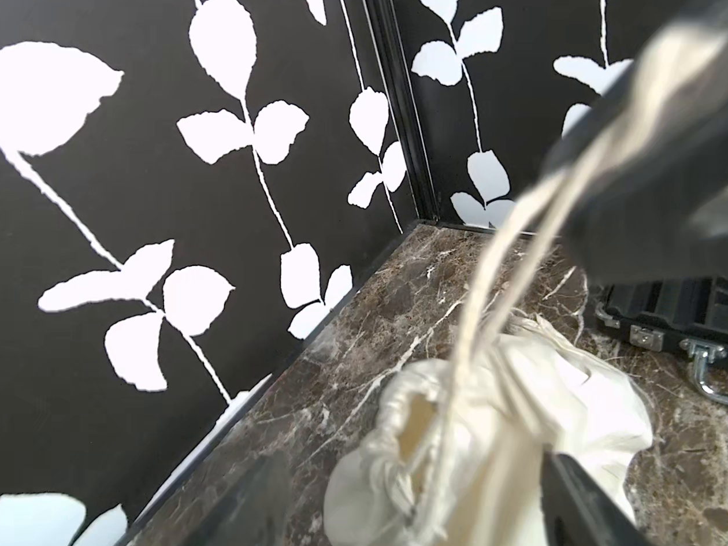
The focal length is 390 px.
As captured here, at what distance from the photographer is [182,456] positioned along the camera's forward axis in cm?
51.4

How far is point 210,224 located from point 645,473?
1.637 feet

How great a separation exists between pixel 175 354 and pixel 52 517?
0.167 meters

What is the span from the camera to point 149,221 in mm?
437

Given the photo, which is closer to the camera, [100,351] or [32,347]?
[32,347]

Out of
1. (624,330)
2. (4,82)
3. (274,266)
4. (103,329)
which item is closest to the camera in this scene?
(4,82)

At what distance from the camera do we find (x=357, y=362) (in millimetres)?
519

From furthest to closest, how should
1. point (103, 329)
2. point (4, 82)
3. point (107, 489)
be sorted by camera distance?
point (107, 489) → point (103, 329) → point (4, 82)

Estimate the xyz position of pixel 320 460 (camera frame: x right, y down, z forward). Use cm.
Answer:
(-4.2, 18.5, 43.3)

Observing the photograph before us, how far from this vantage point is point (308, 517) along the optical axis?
39.1cm

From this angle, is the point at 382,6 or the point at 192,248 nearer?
the point at 192,248

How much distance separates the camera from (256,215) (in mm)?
526

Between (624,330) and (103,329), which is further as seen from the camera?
(103,329)

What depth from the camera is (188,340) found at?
0.492 meters

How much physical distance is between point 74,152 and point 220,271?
180 millimetres

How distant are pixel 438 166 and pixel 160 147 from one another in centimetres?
46.6

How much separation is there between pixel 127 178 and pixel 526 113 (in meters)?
0.519

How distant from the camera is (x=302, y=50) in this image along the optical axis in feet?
1.737

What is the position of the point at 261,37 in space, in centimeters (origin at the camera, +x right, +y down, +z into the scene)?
(-12.3, -27.4, 48.5)

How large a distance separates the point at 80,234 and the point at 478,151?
55.0 cm

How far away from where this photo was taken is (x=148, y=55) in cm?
40.5

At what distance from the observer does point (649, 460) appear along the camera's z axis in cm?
31.4

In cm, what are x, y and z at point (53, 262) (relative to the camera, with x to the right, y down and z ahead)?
(-27.6, -1.1, 38.8)
